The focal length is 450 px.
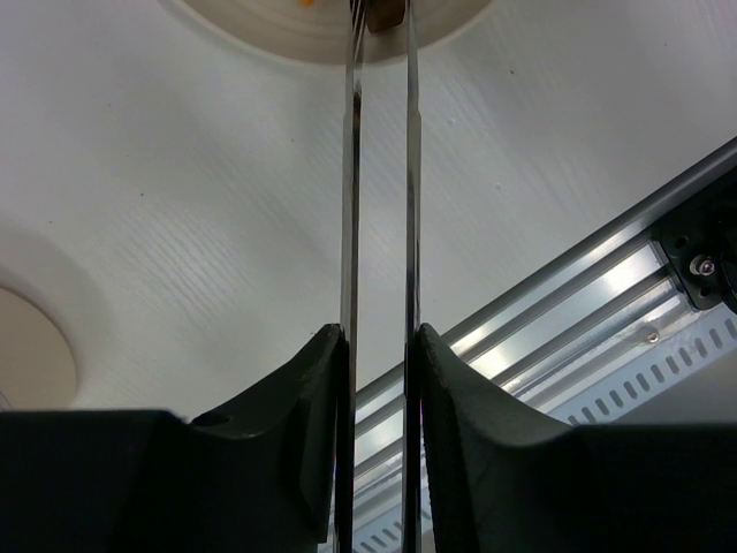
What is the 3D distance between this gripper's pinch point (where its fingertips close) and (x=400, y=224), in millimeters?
115

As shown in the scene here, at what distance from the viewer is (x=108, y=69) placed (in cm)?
21.2

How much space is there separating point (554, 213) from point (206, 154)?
0.634 ft

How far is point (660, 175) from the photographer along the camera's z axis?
0.253m

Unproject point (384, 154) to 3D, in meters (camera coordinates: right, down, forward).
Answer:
(0.005, -0.064, 0.237)

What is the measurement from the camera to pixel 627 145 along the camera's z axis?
0.244 m

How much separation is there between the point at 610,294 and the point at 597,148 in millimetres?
93

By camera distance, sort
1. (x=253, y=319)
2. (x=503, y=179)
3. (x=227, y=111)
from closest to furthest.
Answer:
(x=227, y=111) < (x=503, y=179) < (x=253, y=319)

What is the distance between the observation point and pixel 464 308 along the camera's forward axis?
27.7 centimetres

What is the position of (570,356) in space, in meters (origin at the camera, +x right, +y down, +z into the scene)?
(0.129, 0.052, 0.295)

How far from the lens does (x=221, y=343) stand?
0.275 metres

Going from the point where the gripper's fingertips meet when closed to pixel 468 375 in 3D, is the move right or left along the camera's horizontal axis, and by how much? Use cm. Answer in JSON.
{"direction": "right", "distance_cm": 2.0}

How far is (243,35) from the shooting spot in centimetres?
19.3

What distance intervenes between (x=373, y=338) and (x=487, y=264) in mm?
83

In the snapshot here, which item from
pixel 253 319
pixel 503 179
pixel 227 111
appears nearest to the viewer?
pixel 227 111

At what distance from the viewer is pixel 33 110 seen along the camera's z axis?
21.6cm

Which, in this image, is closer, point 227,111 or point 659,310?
point 227,111

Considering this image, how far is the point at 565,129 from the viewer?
0.239 metres

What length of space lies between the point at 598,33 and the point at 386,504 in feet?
1.081

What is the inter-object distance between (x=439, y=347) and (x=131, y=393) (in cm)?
24.4

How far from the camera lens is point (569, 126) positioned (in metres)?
0.238

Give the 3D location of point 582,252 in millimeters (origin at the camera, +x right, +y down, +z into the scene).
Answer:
(125, -15, 269)

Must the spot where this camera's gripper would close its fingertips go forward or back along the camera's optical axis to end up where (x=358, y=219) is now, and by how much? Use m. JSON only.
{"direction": "forward", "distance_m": 0.101}

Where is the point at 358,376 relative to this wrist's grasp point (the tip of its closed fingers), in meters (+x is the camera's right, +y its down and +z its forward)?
(-0.011, 0.045, 0.143)

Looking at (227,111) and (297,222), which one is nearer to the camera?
(227,111)

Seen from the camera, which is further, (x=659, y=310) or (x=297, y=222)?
(x=659, y=310)
